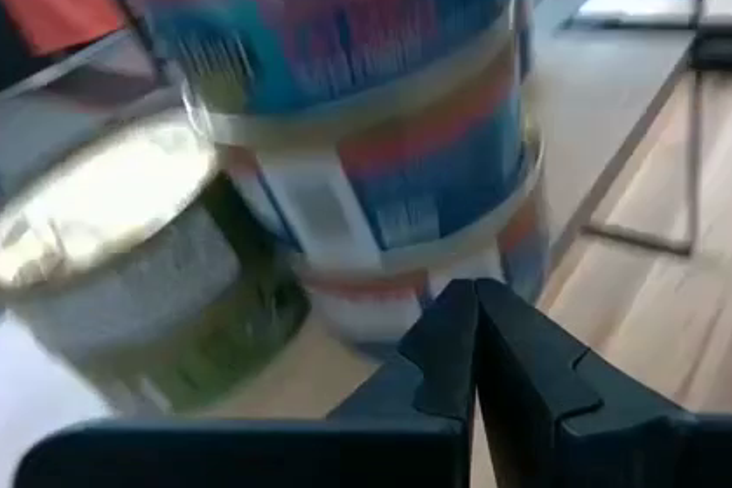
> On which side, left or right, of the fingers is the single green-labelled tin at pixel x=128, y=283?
That's left.
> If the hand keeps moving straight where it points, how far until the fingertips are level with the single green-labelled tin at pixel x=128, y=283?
About 3.3cm along the axis.
